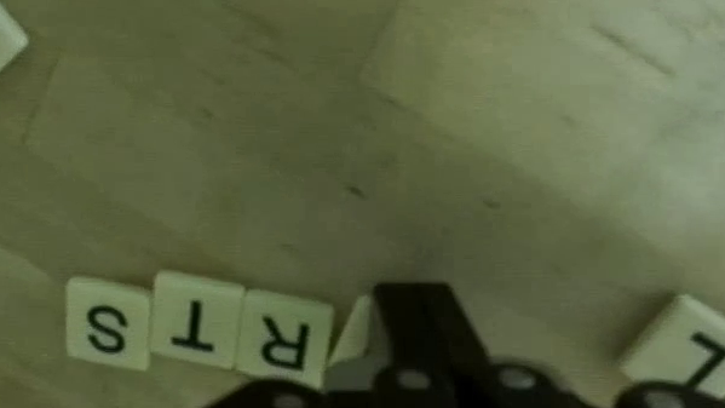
Depth reading at the point at (299, 302) in centimeters? Roughly is fine. Answer in a sentence. -> The depth at the point at (299, 302) is 18 cm.
Which object, the point at (139, 16) or the point at (118, 339), has more distance to the camera? Answer in a sentence. -> Ranking the point at (139, 16) and the point at (118, 339) by depth, the farther comes out as the point at (118, 339).
Would you say the point at (73, 147) sits under 11 cm away from the camera? Return a boolean. -> false
For this image, determine the depth of the point at (156, 268). Give it in centimeters. Roughly is fine. Answer in a sentence. -> The z-distance from the camera to the point at (156, 268) is 18 cm.
